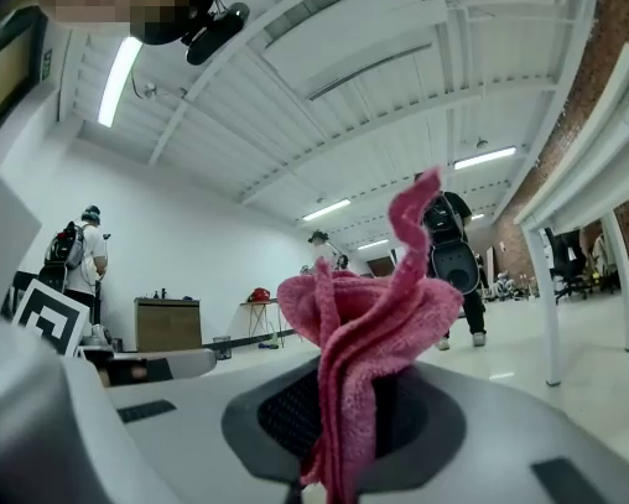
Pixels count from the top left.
- foreground pick, the spot at pixel 197,245 vs the spot at pixel 219,196: the spot at pixel 197,245
- viewer distance to the spot at pixel 190,154: 2.58 meters
- how much farther the spot at pixel 273,225 is than the spot at pixel 391,172: 1.11 meters
- the spot at pixel 186,281 depth: 2.67 meters
- depth at the spot at pixel 296,195: 3.97 meters
- direct distance the spot at pixel 190,154–the spot at pixel 296,195: 2.13 meters
